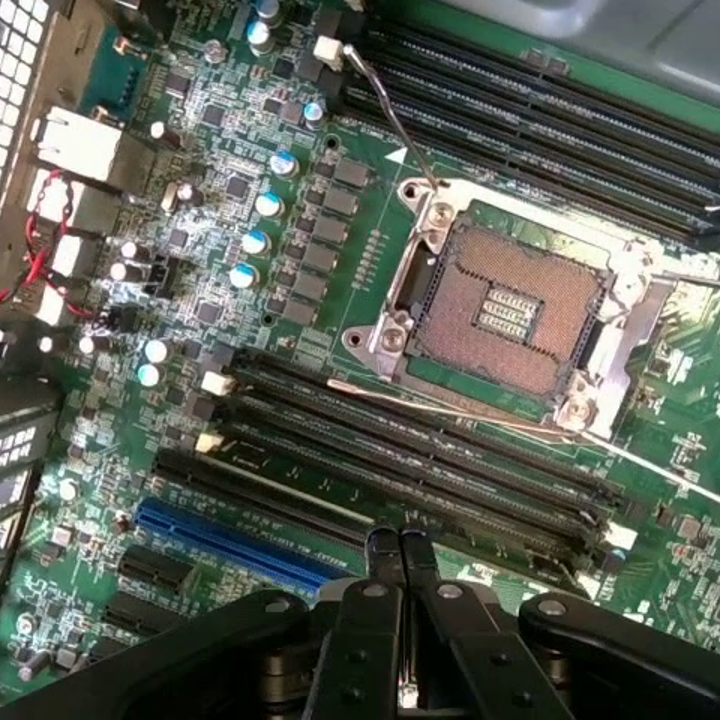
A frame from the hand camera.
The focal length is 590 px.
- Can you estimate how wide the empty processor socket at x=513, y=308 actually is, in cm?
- I'd estimate 5.9 cm.
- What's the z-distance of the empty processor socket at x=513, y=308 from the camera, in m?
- Its depth is about 0.211 m.
